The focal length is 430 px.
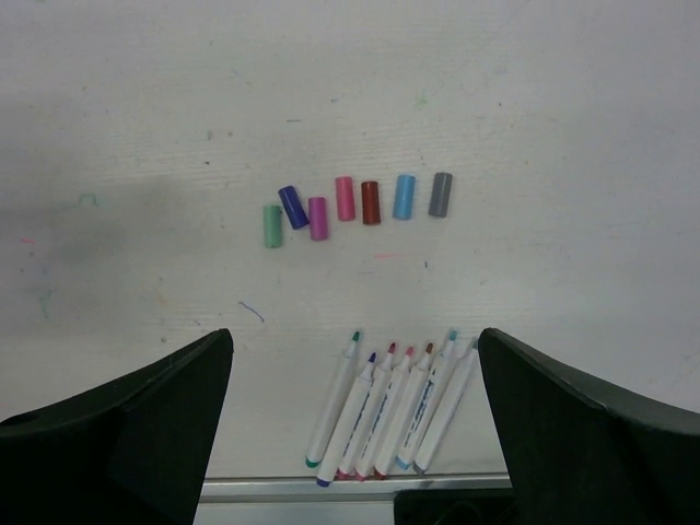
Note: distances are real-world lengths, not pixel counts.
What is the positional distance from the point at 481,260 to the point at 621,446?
0.249m

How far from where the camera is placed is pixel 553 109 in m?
0.300

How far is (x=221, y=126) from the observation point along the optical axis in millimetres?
314

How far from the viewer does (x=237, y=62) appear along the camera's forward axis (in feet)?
1.011

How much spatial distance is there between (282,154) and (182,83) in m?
0.090

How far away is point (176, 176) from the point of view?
1.047 feet

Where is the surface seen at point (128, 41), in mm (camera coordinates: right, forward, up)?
(-168, 311, 167)

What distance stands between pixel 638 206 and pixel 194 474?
1.062 ft

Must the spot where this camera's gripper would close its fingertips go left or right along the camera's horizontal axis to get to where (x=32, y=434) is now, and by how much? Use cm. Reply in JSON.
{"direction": "left", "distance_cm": 4.7}

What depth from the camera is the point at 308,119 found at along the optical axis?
31.0 cm

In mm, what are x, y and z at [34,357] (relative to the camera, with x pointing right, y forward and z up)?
(-260, 341, -70)

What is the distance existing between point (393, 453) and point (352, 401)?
0.049 metres

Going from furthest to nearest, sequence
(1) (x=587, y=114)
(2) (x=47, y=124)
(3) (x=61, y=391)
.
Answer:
(3) (x=61, y=391), (2) (x=47, y=124), (1) (x=587, y=114)

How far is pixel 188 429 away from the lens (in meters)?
0.110

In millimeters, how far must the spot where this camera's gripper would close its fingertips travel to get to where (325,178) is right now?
186

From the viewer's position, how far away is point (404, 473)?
33.2 centimetres

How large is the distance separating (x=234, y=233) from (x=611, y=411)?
0.284 metres

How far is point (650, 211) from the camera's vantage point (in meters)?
0.303

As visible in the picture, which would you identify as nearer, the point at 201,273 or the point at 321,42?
the point at 321,42

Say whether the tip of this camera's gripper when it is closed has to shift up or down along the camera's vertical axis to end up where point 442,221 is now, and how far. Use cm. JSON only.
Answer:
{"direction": "up", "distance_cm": 5.2}

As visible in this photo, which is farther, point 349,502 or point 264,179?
point 349,502

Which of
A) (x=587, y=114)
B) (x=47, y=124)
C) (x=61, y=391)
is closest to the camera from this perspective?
(x=587, y=114)

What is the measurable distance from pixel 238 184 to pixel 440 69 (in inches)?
6.54

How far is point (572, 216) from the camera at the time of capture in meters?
0.306

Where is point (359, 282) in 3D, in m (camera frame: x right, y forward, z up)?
(0.000, 0.320, -0.010)

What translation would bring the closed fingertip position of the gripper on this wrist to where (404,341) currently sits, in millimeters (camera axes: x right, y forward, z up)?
(35, 173, -36)
